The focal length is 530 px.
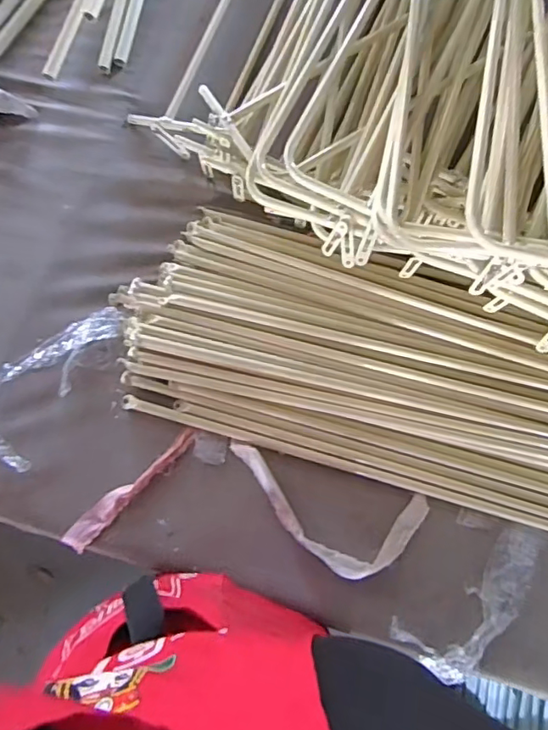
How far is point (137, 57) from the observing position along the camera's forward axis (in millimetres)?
830

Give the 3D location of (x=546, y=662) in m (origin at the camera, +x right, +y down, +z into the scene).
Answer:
(0.340, 0.368, 0.694)

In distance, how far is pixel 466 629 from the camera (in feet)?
2.265

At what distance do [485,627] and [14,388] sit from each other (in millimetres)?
674

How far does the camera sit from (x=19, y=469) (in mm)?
702

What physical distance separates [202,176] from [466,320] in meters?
0.446

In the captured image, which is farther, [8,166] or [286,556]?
[8,166]

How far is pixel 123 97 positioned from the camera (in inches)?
32.46

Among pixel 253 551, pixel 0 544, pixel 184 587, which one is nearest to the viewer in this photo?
pixel 184 587

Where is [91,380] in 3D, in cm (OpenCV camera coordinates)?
(-24.8, 1.9, 73.4)

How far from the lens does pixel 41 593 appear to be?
132.2cm

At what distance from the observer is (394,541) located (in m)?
0.717

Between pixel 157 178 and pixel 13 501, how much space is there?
19.21 inches

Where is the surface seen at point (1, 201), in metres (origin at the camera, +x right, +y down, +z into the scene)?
(-0.388, -0.234, 0.752)

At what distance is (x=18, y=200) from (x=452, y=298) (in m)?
0.627

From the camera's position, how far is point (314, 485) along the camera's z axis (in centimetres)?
73.0

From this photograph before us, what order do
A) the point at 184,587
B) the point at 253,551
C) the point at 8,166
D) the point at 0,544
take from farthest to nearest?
the point at 0,544, the point at 8,166, the point at 253,551, the point at 184,587

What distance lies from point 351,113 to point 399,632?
27.74 inches

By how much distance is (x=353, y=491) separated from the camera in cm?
73.4

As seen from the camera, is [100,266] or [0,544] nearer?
[100,266]

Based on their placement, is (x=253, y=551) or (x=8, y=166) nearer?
(x=253, y=551)

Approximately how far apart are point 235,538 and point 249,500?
0.163ft

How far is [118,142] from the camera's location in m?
0.803
